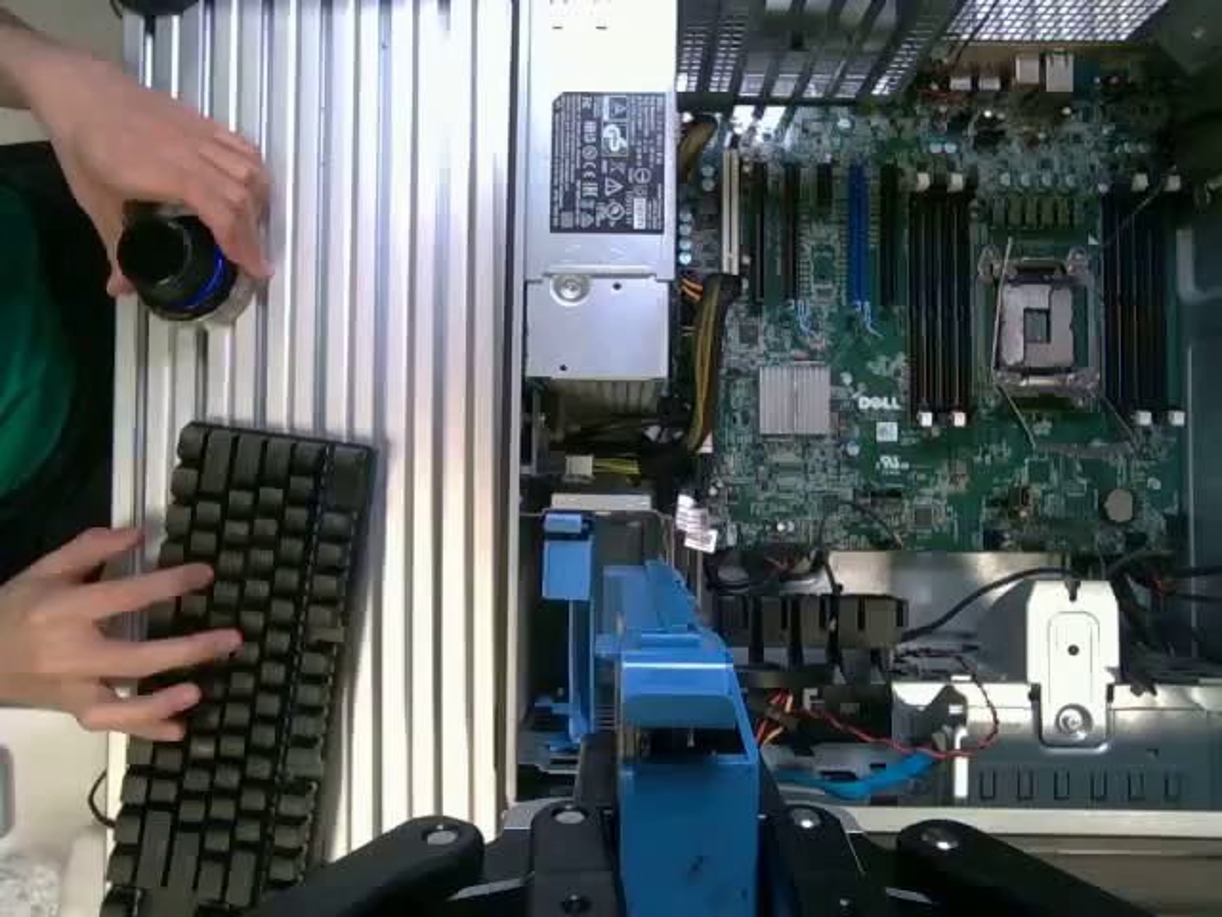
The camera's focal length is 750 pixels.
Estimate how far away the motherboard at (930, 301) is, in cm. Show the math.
Physical size ≈ 28.9 cm
Opposite edges: (929, 550), (932, 91)
Apparent size = √((932 - 929)² + (550 - 91)²) = 459 px
Depth = focal length × physical size / apparent size = 750 × 28.9 / 459 = 47.2 cm
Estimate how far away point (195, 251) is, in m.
0.448
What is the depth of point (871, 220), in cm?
47.0
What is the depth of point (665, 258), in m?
0.326
